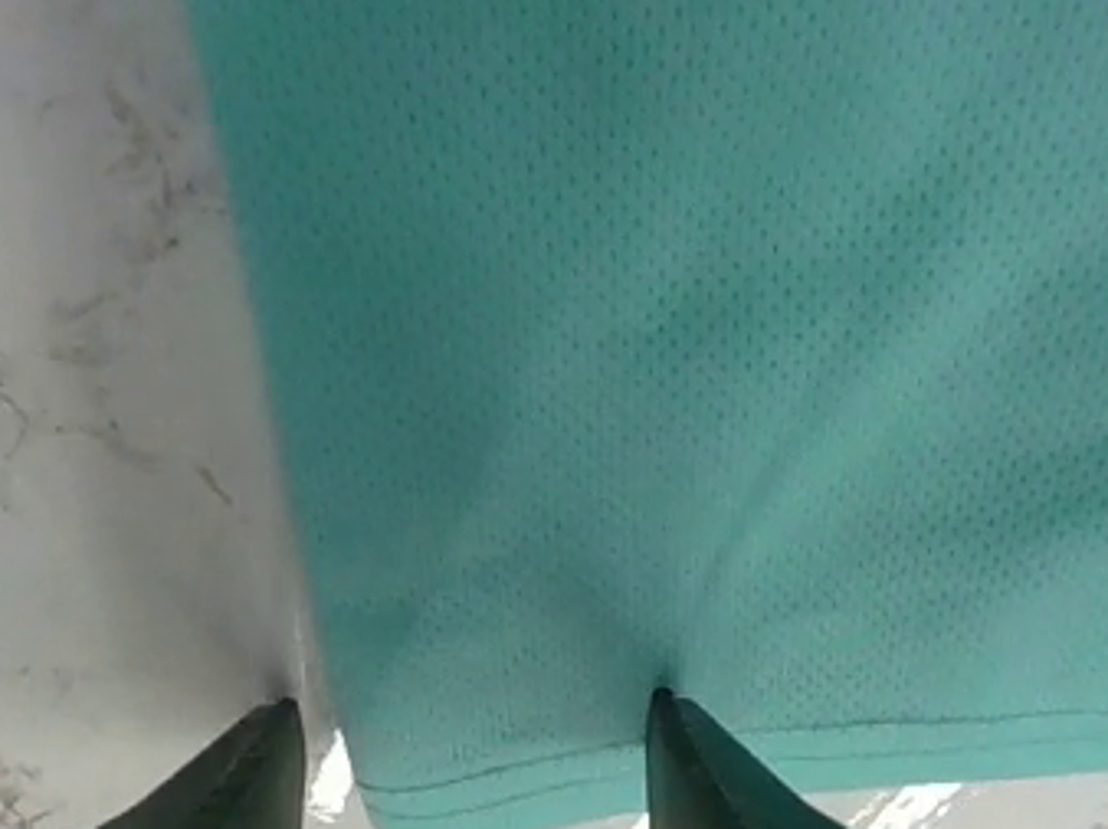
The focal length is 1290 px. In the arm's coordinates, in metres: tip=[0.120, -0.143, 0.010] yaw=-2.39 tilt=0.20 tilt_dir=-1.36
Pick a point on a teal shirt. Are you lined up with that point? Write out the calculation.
Teal shirt: at (827, 273)
Where the gripper would land: (464, 720)
Gap right in the image ≈ 0.032 m
Gap up in the image ≈ 0.058 m
Image right, in the arm's axes = (cos(yaw), sin(yaw)) = (cos(-2.39), sin(-2.39)) = (-0.731, -0.683)
Image up, in the arm's axes = (-sin(yaw), cos(yaw)) = (0.683, -0.731)
Move = gap right × image right + gap up × image up = 0.032 × (-0.731, -0.683) + 0.058 × (0.683, -0.731) = (0.016, -0.064) m
Goal = tip + move = (0.120, -0.143) + (0.016, -0.064) = (0.136, -0.207) m
Distance to move = √(0.016² + (-0.064)²) = 0.066 m
Lined up (within 0.02 m)? 0.066 ≥ 0.02, so no
